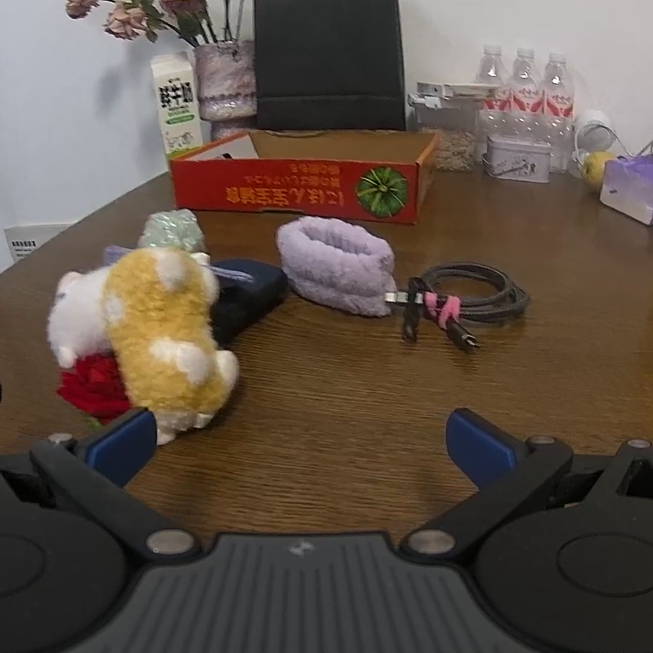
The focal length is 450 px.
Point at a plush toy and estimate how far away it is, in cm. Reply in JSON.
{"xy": [159, 295], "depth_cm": 22.0}
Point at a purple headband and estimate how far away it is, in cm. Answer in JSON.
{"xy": [342, 268], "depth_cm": 30.3}
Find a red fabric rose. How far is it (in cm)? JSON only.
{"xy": [93, 387], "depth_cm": 22.9}
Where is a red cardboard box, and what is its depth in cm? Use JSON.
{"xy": [362, 176], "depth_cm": 46.9}
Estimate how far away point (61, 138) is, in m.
0.98
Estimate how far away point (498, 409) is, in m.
0.23
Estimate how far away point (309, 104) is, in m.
0.70
